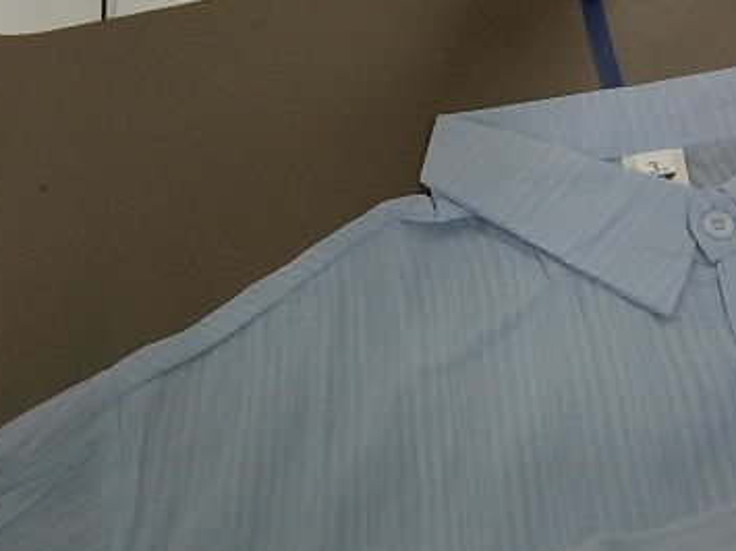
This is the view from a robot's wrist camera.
<question>camera to pixel (127, 112) distance pls
[centimeters] Number only.</question>
<answer>48.7</answer>
<question>camera to pixel (465, 326) distance pls
[centimeters] Number only.</question>
<answer>38.3</answer>
<question>camera to pixel (477, 349) distance pls
[centimeters] Number only.</question>
<answer>37.6</answer>
<question>camera to pixel (121, 454) distance pls
[centimeters] Number only.</question>
<answer>38.2</answer>
<question>camera to pixel (436, 373) distance pls
[centimeters] Number only.</question>
<answer>37.4</answer>
<question>camera to pixel (17, 243) distance pls
[centimeters] Number only.</question>
<answer>45.3</answer>
<question>Taking 40cm as the threshold, is pixel (417, 46) beyond it from the camera? Yes or no?</question>
<answer>yes</answer>
